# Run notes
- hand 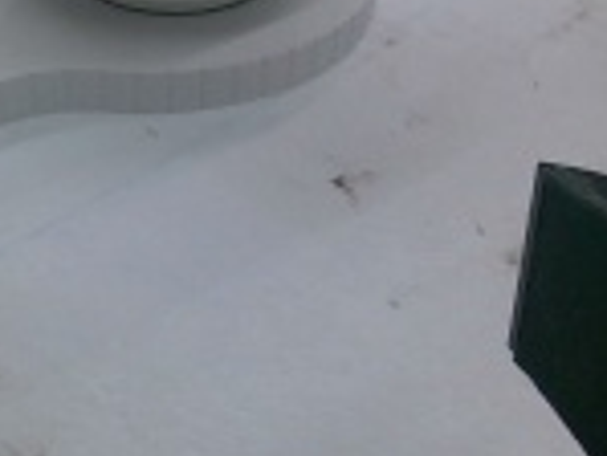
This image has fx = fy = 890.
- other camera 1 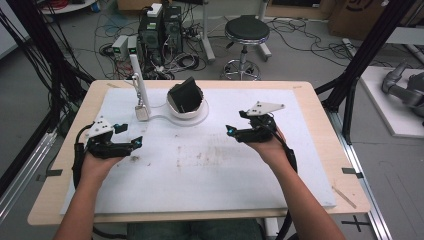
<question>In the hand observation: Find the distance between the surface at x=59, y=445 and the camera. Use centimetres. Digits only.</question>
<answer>18.4</answer>
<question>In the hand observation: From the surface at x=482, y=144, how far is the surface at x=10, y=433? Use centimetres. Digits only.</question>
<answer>16.3</answer>
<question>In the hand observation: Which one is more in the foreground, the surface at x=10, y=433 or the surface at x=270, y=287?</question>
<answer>surface at x=10, y=433</answer>
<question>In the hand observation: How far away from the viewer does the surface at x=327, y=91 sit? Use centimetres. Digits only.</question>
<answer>28.5</answer>
